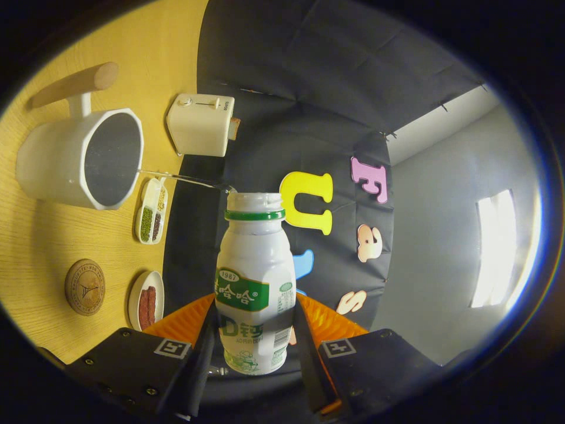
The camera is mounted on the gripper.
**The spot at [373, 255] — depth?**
1.179 m

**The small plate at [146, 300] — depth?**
0.353 m

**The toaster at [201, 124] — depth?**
0.535 m

